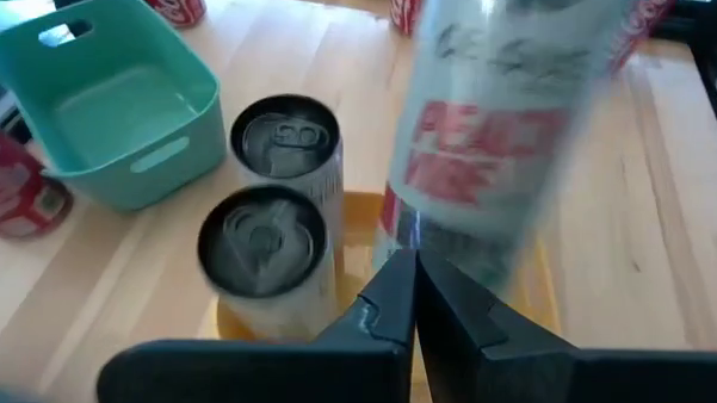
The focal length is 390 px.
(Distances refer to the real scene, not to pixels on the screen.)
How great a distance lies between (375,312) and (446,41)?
3.29 inches

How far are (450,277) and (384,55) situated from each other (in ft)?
1.43

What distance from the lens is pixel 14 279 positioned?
1.040 feet

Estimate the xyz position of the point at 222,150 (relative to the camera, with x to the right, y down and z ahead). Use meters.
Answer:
(-0.131, -0.049, 0.374)

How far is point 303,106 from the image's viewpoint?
0.680ft

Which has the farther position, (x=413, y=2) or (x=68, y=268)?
(x=413, y=2)

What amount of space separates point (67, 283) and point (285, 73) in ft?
0.97

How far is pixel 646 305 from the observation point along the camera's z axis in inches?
12.46

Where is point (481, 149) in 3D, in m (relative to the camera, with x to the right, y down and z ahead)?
(0.038, -0.016, 0.119)

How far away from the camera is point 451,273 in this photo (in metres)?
0.09

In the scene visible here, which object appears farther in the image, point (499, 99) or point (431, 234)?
point (431, 234)

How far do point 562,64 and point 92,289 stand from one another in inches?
14.19

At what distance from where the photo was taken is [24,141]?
1.274ft

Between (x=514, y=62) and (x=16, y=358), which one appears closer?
(x=514, y=62)

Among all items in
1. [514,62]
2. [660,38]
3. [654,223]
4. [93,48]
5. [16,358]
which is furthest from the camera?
[660,38]

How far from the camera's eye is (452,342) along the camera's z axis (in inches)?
2.66

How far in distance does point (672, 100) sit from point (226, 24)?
1.823 feet

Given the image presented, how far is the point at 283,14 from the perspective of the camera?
0.51m

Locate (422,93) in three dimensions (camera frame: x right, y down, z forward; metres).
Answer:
(0.021, -0.035, 0.124)

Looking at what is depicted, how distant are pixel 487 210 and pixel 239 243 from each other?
0.339 ft

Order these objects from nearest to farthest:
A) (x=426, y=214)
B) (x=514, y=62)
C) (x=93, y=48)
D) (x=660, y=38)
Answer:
(x=514, y=62) < (x=426, y=214) < (x=93, y=48) < (x=660, y=38)

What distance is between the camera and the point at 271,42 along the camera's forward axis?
1.570ft

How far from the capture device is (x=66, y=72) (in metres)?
0.40
